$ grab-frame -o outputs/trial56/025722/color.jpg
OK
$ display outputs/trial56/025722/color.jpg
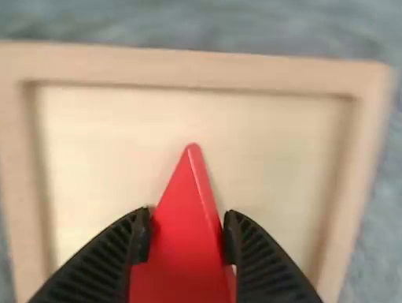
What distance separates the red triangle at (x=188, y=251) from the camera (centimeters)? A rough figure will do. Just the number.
12
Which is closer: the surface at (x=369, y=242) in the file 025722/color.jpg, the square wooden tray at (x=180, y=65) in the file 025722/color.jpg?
square wooden tray at (x=180, y=65) in the file 025722/color.jpg
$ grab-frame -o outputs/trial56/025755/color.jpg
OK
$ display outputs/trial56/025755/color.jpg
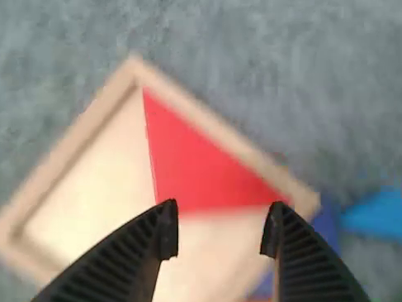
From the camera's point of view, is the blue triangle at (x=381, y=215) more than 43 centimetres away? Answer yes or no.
No.
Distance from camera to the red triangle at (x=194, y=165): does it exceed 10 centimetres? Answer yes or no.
Yes.
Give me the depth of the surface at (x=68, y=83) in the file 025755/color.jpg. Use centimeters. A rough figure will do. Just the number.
19
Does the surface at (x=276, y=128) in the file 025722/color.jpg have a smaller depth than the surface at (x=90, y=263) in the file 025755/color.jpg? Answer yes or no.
No.
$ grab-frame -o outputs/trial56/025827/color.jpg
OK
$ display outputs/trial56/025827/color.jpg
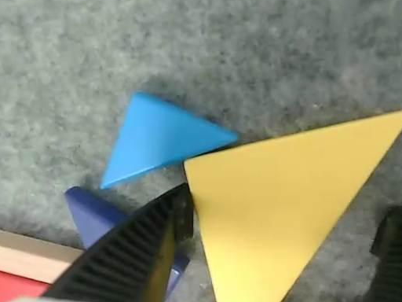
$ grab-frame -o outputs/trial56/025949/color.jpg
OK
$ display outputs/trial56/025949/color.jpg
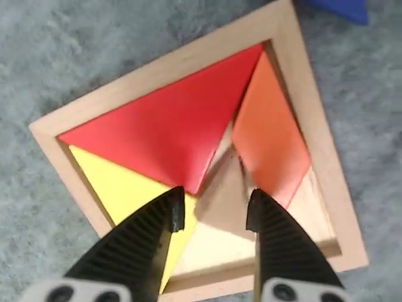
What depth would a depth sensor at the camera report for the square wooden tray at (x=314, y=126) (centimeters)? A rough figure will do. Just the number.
11
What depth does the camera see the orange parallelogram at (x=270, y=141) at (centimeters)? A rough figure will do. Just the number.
11
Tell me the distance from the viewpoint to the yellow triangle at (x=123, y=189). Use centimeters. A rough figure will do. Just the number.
14
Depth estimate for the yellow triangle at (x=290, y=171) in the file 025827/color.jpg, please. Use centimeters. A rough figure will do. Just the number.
11
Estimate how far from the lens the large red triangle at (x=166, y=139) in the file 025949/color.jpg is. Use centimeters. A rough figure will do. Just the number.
12
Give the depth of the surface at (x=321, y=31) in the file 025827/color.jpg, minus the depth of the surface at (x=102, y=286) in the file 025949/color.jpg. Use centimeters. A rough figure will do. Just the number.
3
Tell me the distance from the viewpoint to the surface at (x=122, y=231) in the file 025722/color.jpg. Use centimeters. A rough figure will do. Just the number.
11
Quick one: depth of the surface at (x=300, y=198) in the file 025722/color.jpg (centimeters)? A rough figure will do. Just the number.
14
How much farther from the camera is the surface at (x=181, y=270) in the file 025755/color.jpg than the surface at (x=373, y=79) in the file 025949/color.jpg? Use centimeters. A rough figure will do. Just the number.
9
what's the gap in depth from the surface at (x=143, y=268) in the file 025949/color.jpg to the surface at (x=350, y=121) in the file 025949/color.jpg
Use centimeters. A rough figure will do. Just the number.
3
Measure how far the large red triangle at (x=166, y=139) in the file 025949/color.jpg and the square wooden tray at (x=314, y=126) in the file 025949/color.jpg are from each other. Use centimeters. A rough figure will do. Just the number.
6
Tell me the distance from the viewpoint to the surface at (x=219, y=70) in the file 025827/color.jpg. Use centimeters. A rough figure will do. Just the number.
11
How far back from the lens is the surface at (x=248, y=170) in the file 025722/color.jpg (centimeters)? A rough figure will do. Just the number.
13
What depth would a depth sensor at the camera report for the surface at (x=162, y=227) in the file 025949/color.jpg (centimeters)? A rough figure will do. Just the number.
10
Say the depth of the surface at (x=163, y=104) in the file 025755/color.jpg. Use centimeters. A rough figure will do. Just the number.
19
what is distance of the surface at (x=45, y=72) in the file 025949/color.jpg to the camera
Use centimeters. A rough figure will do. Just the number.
13
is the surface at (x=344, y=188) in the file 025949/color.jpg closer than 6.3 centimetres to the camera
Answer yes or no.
No.
